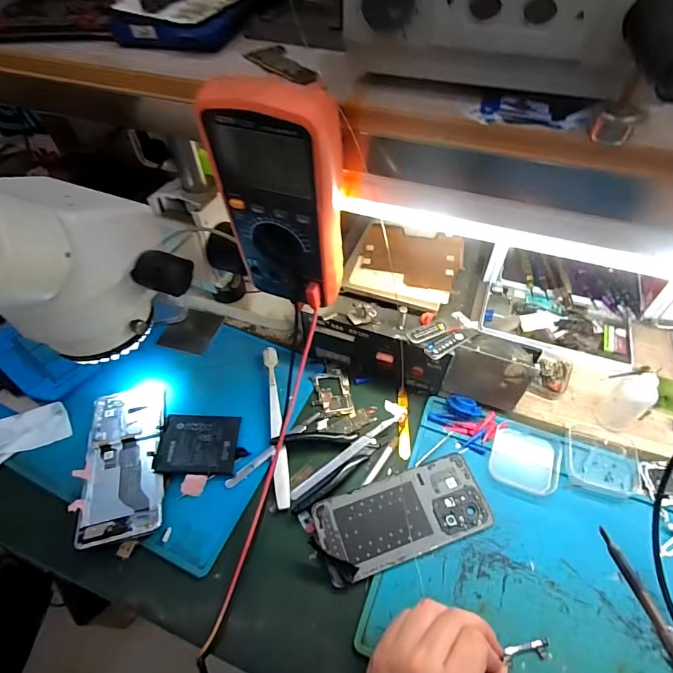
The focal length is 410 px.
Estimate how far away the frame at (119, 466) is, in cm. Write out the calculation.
Edges: (120, 392), (119, 541)
True span across the line of sight ≈ 15.4 cm
Apparent span = sqrt((120 - 119)^2 + (541 - 392)^2) = 149 px
Distance from the camera = focal length * true span / apparent span = 410 * 15.4 / 149 = 42.4 cm
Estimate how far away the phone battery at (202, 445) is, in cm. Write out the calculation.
Edges: (157, 446), (238, 446)
True span across the line of sight ≈ 8.3 cm
Apparent span = 238 - 157 = 81 px
Distance from the camera = focal length * true span / apparent span = 410 * 8.3 / 81 = 42.0 cm
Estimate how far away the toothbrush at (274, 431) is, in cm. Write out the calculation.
Edges: (270, 346), (284, 510)
True span across the line of sight ≈ 17.7 cm
Apparent span = sqrt((284 - 270)^2 + (510 - 346)^2) = 165 px
Distance from the camera = focal length * true span / apparent span = 410 * 17.7 / 165 = 44.0 cm
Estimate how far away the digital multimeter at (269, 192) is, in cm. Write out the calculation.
Edges: (269, 77), (269, 295)
True span across the line of sight ≈ 16.3 cm
Apparent span = 295 - 77 = 218 px
Distance from the camera = focal length * true span / apparent span = 410 * 16.3 / 218 = 30.7 cm
